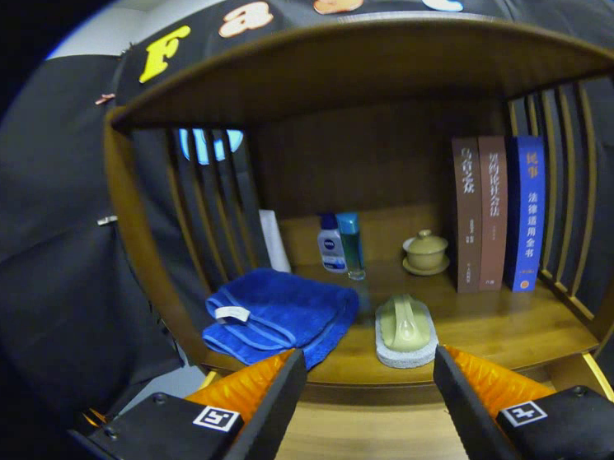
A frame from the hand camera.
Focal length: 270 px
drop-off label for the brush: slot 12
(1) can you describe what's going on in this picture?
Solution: a gripper with two orange-padded fingers is facing a wooden shelf with slatted sides. on the shelf are a blue cloth, a couple of small bottles, a lidded cup, a brush and some thick books. dark fabric with colourful letters hangs behind it.
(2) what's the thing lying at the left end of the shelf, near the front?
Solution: a folded blue towel
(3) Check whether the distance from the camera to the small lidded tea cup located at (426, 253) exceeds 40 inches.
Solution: no
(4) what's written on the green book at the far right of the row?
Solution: that book is blue, with chinese writing on it
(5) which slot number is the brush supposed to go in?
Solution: the brush should go in slot 12.
